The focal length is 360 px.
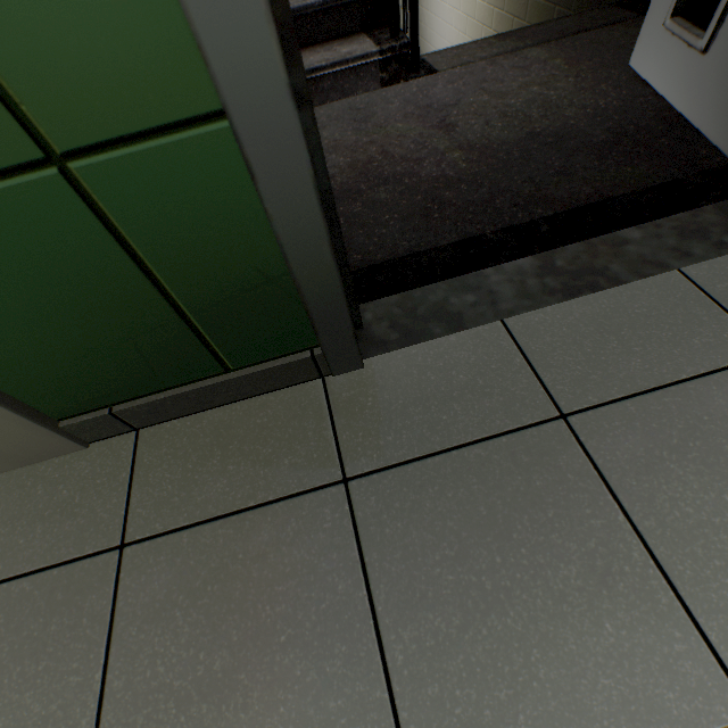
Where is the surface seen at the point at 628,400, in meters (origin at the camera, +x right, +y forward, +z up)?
(0.58, 0.80, -0.08)

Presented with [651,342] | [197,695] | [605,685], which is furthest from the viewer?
[651,342]

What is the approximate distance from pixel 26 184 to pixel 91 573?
29.3 inches

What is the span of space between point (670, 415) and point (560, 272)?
1.54 ft

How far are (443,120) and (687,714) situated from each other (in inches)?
78.0

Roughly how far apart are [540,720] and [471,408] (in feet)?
1.72

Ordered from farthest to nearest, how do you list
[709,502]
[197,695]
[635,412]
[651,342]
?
[651,342], [635,412], [709,502], [197,695]

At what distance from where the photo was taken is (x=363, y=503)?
0.76 meters

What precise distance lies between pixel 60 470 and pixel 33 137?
31.6 inches

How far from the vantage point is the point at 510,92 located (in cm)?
171

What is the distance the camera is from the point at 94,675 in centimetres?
66

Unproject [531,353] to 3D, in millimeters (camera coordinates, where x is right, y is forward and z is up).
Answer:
(418, 907, 27)

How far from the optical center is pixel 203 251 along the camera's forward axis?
619 mm

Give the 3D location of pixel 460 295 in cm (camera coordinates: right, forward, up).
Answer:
(28, 105, 20)

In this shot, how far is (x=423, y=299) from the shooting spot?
1.06m

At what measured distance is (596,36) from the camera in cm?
193

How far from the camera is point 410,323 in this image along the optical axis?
1.02 meters

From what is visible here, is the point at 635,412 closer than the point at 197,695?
No

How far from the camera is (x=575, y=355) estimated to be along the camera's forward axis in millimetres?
886

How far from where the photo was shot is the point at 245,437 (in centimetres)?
89

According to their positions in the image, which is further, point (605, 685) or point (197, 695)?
point (197, 695)

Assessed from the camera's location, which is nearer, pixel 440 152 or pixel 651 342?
pixel 651 342

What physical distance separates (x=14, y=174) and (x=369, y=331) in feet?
2.42
